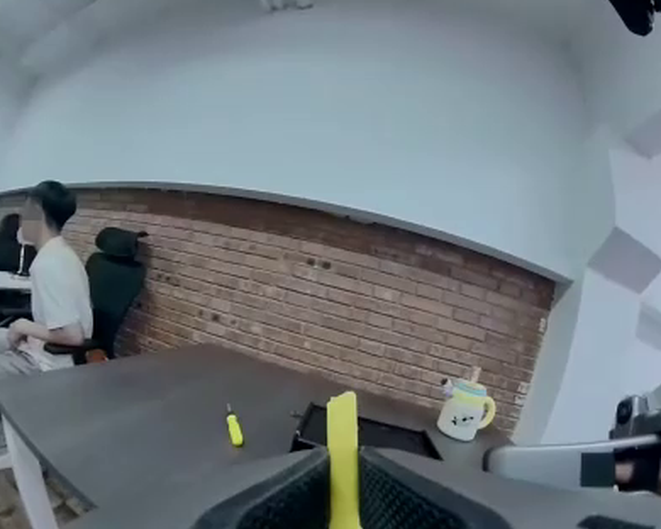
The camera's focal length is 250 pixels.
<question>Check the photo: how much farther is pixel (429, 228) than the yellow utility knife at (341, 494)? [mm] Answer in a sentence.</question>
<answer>It's 878 mm farther away.</answer>
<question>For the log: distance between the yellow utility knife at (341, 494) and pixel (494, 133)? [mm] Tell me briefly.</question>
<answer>Close to 1368 mm.</answer>
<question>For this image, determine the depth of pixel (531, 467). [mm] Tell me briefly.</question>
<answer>91 mm or so.</answer>
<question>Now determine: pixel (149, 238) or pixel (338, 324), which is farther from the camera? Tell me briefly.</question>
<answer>pixel (149, 238)</answer>
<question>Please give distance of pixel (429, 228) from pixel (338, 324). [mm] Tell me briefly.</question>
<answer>About 533 mm, straight-line.</answer>
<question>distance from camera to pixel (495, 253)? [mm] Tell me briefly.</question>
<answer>Close to 944 mm.</answer>
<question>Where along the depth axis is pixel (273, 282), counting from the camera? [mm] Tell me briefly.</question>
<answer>Close to 1110 mm.</answer>
